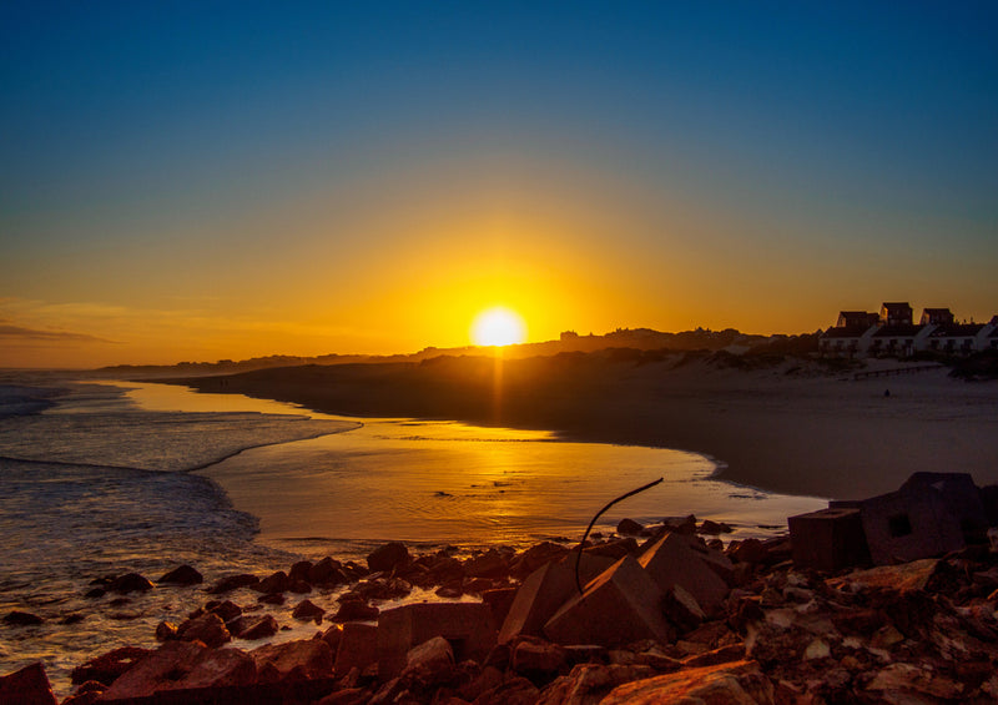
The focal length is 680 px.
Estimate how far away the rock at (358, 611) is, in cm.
560.9
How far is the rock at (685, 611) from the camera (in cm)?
440.2
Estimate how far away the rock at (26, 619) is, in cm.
571.5
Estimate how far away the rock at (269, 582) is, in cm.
639.5
